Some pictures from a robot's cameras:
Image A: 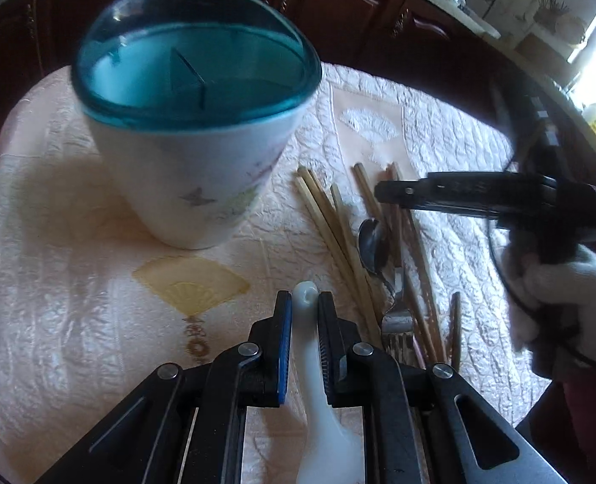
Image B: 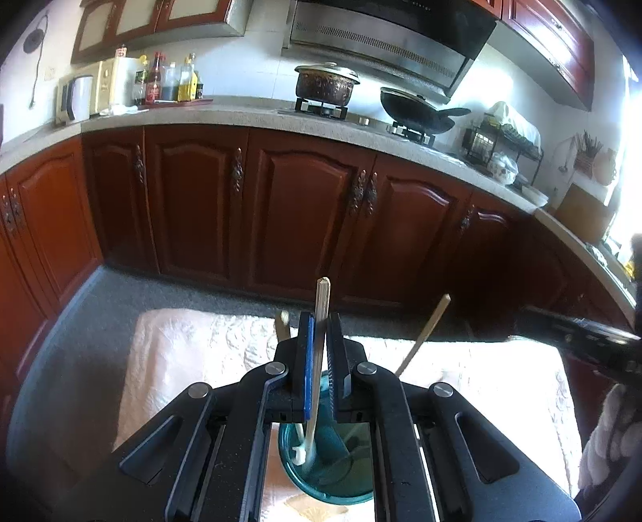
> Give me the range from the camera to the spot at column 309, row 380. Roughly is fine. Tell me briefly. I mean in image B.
That's 8 centimeters.
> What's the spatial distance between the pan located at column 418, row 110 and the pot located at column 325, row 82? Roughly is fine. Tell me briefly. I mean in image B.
Approximately 36 centimeters.
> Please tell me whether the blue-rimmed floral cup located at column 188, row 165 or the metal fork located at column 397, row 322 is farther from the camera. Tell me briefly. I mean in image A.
That's the metal fork.
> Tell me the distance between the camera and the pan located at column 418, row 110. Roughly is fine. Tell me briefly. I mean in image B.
75 centimeters or so.
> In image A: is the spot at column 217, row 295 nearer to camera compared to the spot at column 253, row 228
Yes
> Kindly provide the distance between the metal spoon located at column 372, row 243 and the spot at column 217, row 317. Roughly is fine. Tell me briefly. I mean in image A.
They're about 12 centimeters apart.
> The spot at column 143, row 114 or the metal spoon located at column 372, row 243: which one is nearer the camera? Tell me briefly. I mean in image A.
The nearer one is the spot at column 143, row 114.
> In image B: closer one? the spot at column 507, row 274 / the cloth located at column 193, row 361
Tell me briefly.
The cloth located at column 193, row 361 is in front.
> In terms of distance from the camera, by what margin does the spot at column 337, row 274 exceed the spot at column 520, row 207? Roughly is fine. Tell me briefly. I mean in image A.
I'd say 8 centimeters.
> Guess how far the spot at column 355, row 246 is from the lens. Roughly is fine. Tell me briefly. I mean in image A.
I'd estimate 19 centimeters.
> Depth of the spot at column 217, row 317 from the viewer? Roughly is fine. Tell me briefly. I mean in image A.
15 centimeters or so.
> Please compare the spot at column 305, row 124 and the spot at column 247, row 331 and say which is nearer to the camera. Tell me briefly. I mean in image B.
the spot at column 247, row 331
